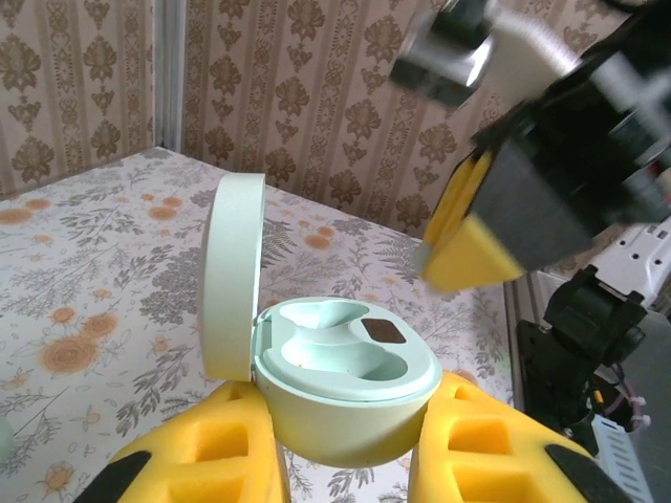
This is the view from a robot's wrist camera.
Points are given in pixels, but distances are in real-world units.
- Say how far the spot at pixel <137, 263> is from the spot at pixel <271, 66>. No need to be exact.
- Around 0.45 m.
- Going by depth from the camera, is the spot at pixel <0, 329> the nearer one relative to the spot at pixel <74, 196>?
- Yes.
- quick q: the spot at pixel <77, 206> farther from cam than the spot at pixel <206, 181>?
- No.
- depth check: the spot at pixel <271, 66> vs the spot at pixel <611, 311>, which is farther
- The spot at pixel <271, 66>.
- camera to the spot at pixel <137, 263> distance pls
No need to be exact.
- Around 0.51 m.
- How far is the spot at pixel <77, 206> to the spot at pixel <74, 196>? No need to be exact.
- Around 0.03 m.
- Report the point-to-point distance between the spot at pixel <0, 329> and the spot at pixel <611, 311>. No need to be exact.
- Around 0.59 m.
